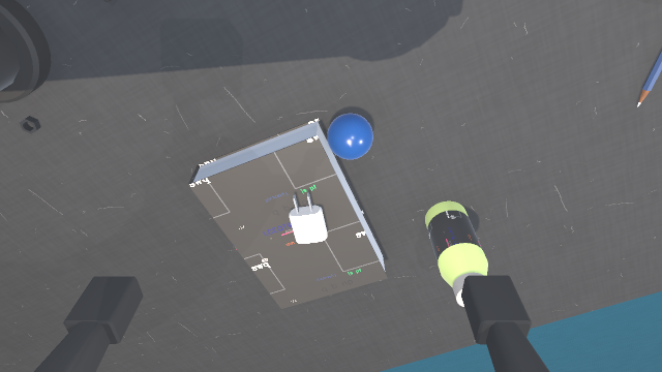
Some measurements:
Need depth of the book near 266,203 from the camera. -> 0.389 m.
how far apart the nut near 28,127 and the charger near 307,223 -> 0.263 m.
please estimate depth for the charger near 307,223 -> 0.383 m.
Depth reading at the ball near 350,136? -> 0.347 m.
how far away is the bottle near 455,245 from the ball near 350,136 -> 0.138 m.
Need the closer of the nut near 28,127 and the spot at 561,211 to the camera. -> The nut near 28,127.
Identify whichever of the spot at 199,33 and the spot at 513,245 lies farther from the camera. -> The spot at 513,245.
